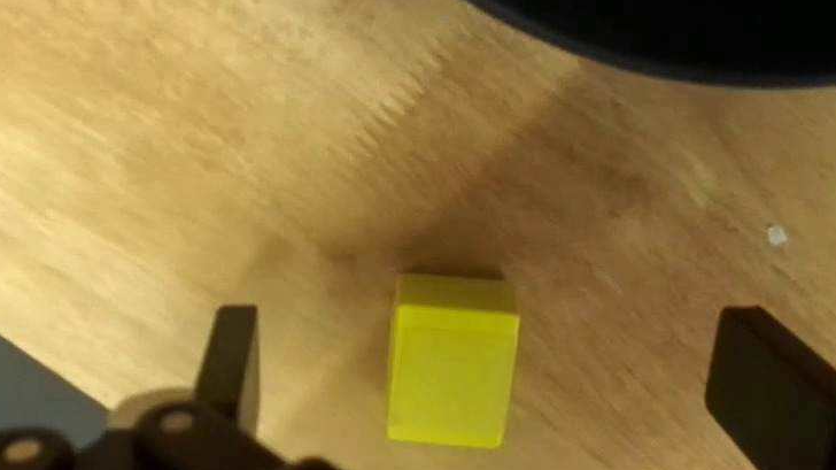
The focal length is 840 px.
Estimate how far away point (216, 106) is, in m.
0.196
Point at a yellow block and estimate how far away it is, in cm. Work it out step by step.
Pixel: (453, 379)
Edges: (445, 444), (459, 276)
Apparent size = √((459 - 445)² + (444 - 276)²) = 169 px
True size ≈ 4.0 cm
Distance = focal length · true size / apparent size = 840 · 4.0 / 169 = 19.9 cm
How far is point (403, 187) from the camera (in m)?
0.199
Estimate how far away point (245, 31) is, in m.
0.189
